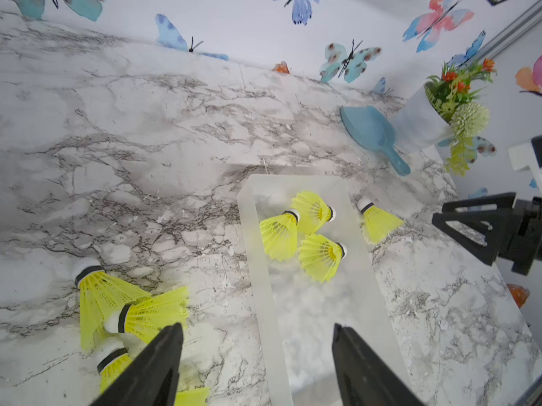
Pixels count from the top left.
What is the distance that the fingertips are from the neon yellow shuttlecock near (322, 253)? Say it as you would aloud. twenty-six centimetres
